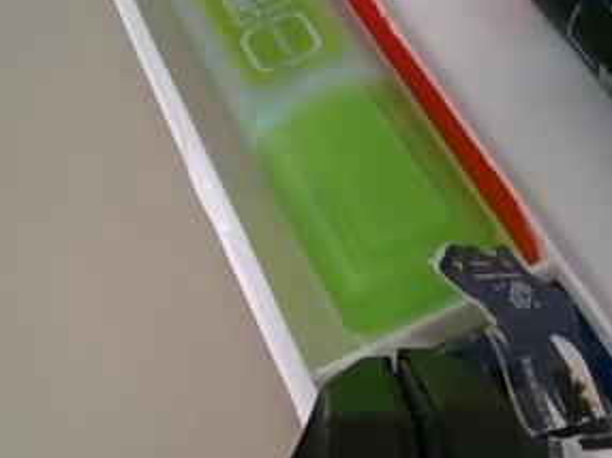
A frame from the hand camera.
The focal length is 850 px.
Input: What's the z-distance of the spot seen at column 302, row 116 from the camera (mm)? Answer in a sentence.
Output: The camera is separated from the spot seen at column 302, row 116 by 129 mm.
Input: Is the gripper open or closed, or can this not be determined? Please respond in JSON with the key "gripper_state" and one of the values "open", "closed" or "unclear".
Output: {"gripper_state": "unclear"}
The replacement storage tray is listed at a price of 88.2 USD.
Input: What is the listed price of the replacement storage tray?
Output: The listed price of the replacement storage tray is 88.2 USD.
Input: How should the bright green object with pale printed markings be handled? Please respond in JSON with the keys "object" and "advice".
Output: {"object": "bright green object with pale printed markings", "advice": "Grasp it gently by its sides and lift it straight up, avoiding contact with the surrounding walls."}
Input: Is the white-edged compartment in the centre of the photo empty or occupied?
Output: The white-edged compartment is occupied.
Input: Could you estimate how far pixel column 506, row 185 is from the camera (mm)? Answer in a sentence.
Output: The camera is separated from pixel column 506, row 185 by 118 mm.
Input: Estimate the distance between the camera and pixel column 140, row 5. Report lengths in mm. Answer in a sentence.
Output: The z-distance from the camera to pixel column 140, row 5 is 155 mm.
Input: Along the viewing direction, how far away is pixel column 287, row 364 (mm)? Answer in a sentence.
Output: The camera sees pixel column 287, row 364 at a depth of 118 mm.
